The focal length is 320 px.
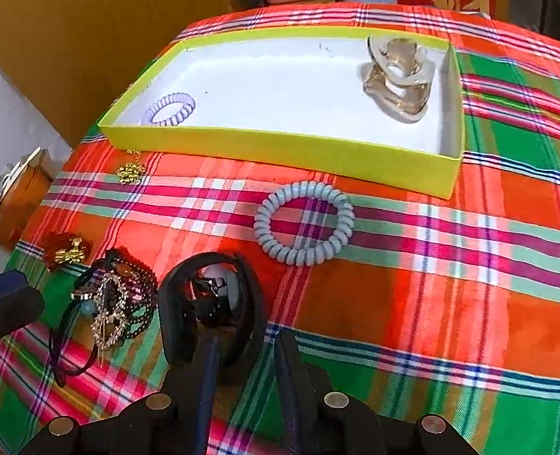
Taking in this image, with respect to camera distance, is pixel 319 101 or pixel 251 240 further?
pixel 319 101

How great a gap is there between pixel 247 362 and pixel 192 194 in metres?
0.124

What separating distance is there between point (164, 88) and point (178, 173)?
0.452 feet

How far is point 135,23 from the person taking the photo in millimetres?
644

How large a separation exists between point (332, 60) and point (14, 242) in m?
0.720

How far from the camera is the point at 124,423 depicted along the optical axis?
60 millimetres

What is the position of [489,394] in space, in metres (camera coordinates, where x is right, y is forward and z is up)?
(0.101, 0.111, -0.073)

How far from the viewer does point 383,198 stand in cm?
17.9

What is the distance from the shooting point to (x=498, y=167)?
0.174 metres

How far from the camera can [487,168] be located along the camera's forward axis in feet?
0.576

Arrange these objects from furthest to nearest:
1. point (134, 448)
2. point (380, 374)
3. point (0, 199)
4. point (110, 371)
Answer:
point (0, 199), point (110, 371), point (380, 374), point (134, 448)

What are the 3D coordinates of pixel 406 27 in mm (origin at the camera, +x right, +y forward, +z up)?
(145, 288, 223)

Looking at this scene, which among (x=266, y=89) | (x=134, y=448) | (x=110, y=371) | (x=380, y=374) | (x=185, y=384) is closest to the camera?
(x=134, y=448)

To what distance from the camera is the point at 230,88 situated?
27.3cm

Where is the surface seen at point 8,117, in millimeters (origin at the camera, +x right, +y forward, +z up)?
(-921, 773, 422)

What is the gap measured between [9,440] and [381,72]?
1.243 ft

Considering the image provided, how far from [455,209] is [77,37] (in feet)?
3.171

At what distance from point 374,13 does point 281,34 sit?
0.148 m

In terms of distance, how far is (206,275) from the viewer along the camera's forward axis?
16.3cm

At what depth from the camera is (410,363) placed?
0.129 metres

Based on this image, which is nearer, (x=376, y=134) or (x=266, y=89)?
(x=376, y=134)

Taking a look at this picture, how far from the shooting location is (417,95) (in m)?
0.189
